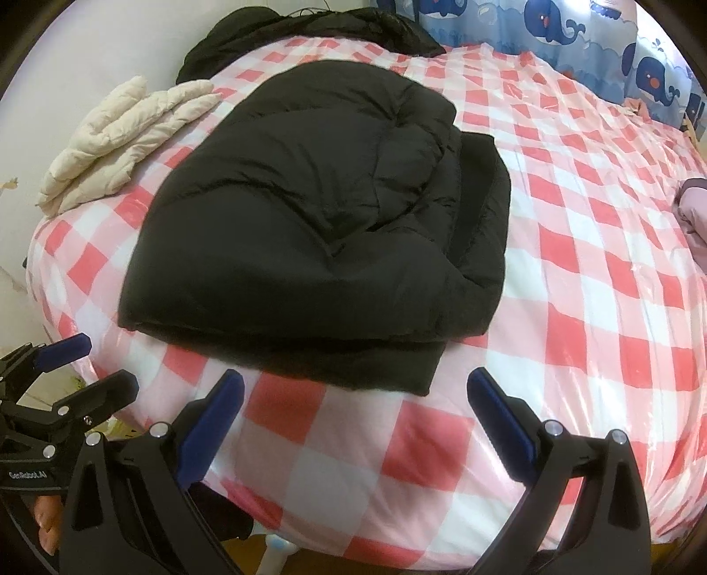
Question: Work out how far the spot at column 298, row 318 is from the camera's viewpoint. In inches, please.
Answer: The picture puts the spot at column 298, row 318 at a depth of 4.9 inches.

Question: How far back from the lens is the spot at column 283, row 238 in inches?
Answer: From the viewpoint of this photo, the spot at column 283, row 238 is 4.8 inches away.

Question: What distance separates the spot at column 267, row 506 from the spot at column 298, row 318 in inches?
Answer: In the real scene, the spot at column 267, row 506 and the spot at column 298, row 318 are separated by 6.3 inches, point to point.

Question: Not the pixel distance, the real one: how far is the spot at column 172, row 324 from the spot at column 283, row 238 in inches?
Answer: The segment joining the spot at column 172, row 324 and the spot at column 283, row 238 has a length of 3.6 inches.

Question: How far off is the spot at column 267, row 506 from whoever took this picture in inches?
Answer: Measured from the camera, the spot at column 267, row 506 is 6.1 inches away.

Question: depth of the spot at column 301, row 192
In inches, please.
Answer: From the viewpoint of this photo, the spot at column 301, row 192 is 5.4 inches away.

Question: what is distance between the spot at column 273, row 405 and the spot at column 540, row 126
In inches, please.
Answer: The distance from the spot at column 273, row 405 to the spot at column 540, row 126 is 26.7 inches.

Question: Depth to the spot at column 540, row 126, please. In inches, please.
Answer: In camera coordinates, the spot at column 540, row 126 has a depth of 15.9 inches.

